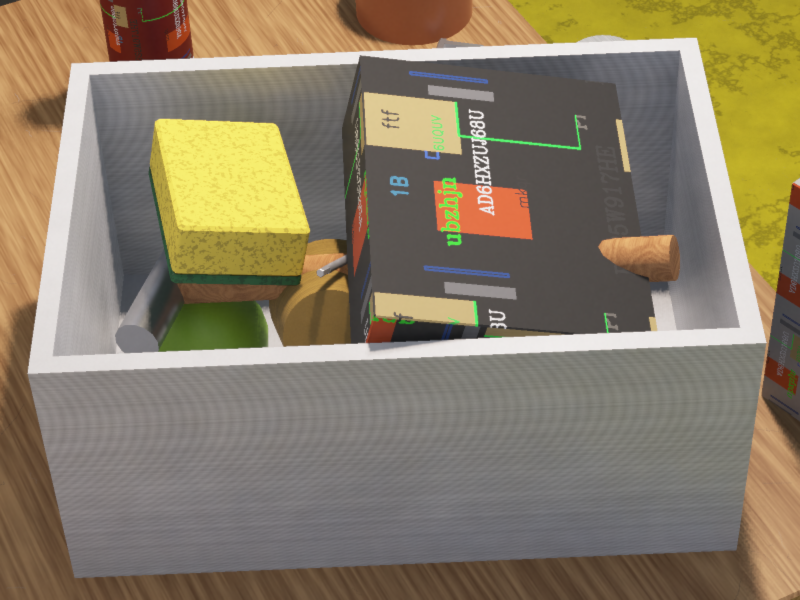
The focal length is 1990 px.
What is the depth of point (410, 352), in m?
1.02
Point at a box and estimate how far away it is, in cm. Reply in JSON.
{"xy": [486, 205], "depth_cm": 108.6}
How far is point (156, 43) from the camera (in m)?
1.38
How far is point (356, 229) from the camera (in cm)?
109.9
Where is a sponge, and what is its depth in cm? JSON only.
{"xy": [227, 203], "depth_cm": 111.6}
